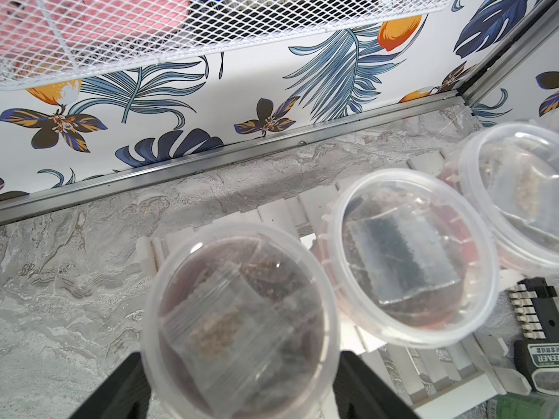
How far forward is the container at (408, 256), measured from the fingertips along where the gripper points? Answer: 2.8 centimetres.
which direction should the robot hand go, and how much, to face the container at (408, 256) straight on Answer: Right by 6.9 centimetres, then up by 2.6 centimetres.
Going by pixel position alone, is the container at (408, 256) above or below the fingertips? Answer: Above.
